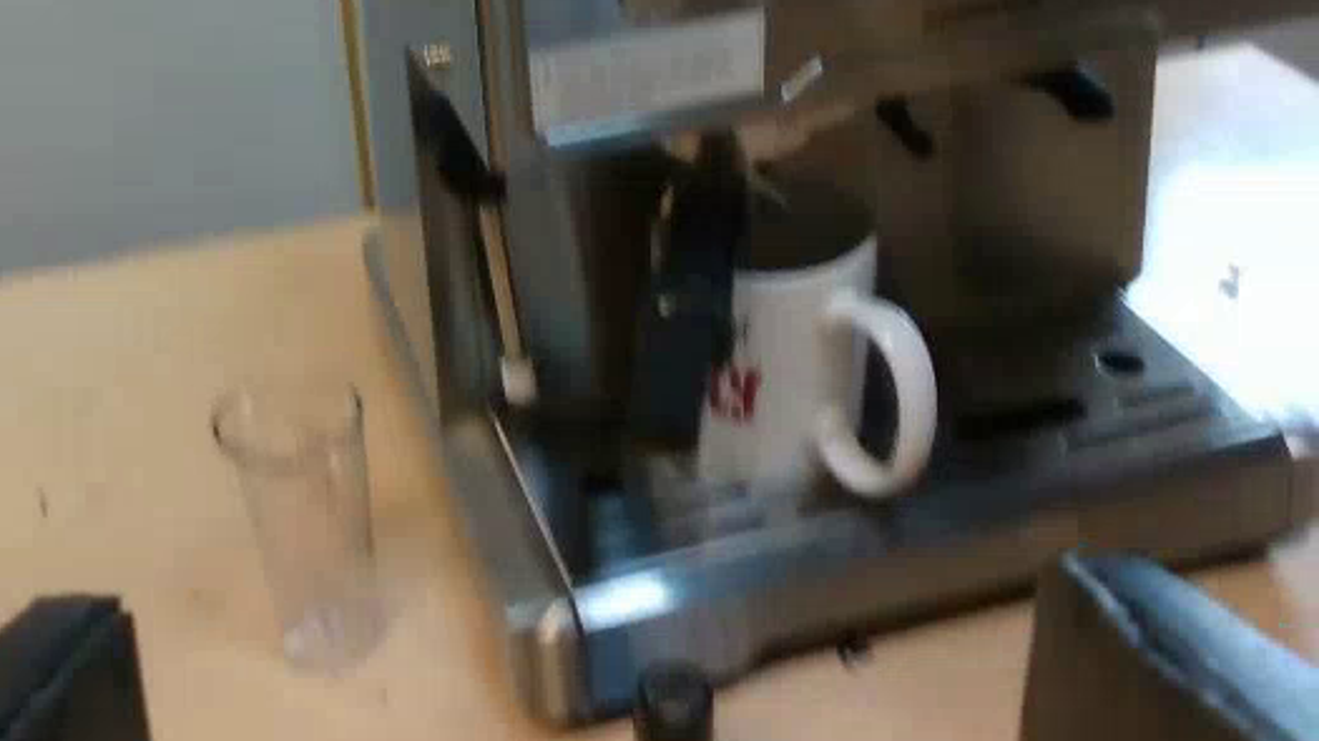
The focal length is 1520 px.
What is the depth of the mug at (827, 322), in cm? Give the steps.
Real size ≈ 10.3 cm
Edge pixels: (812, 476), (840, 193)
Apparent size = √((840 - 812)² + (476 - 193)²) = 284 px
Depth = focal length · real size / apparent size = 1520 · 10.3 / 284 = 55.1 cm
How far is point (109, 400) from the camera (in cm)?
71.8
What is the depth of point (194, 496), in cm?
65.9
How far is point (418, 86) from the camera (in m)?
0.530
